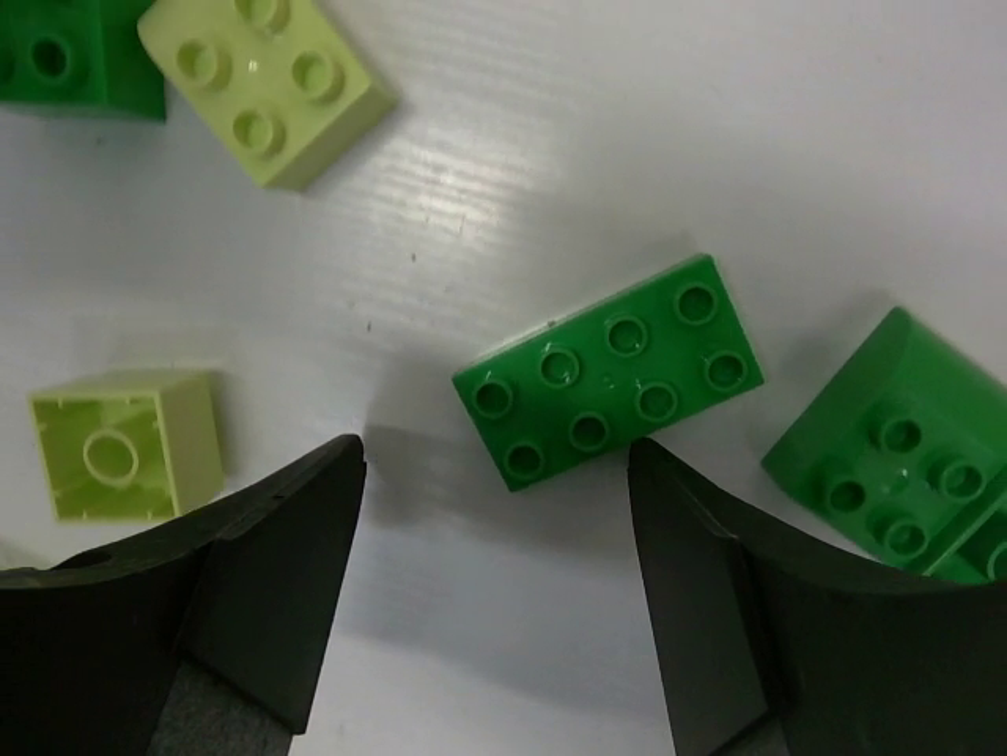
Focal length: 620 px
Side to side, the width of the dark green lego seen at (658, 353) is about 30 millimeters.
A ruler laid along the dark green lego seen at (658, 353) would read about 60 millimeters.
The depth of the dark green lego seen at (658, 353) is 132 millimeters.
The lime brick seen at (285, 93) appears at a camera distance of 120 millimeters.
